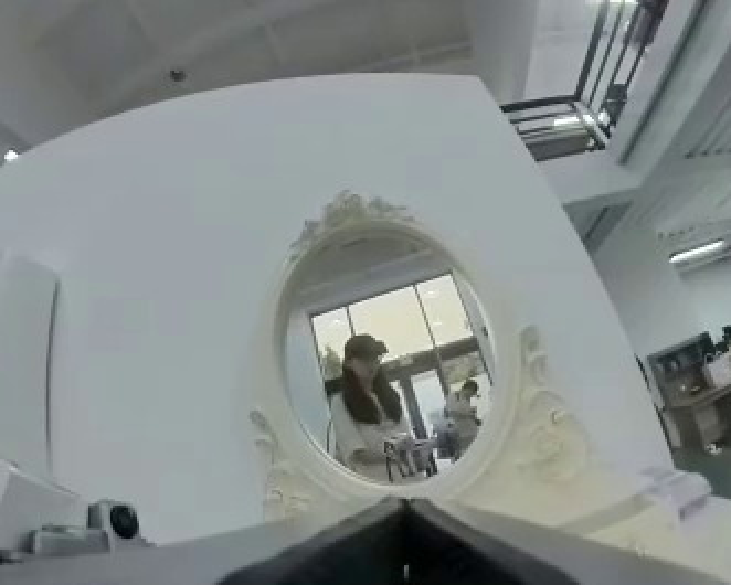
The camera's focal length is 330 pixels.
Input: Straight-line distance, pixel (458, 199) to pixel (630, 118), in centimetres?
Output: 247
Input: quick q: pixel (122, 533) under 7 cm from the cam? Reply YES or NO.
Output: NO
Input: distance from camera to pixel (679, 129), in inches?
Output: 65
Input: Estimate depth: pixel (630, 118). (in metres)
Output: 2.01
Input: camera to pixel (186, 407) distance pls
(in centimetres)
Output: 71
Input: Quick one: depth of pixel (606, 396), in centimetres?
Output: 54
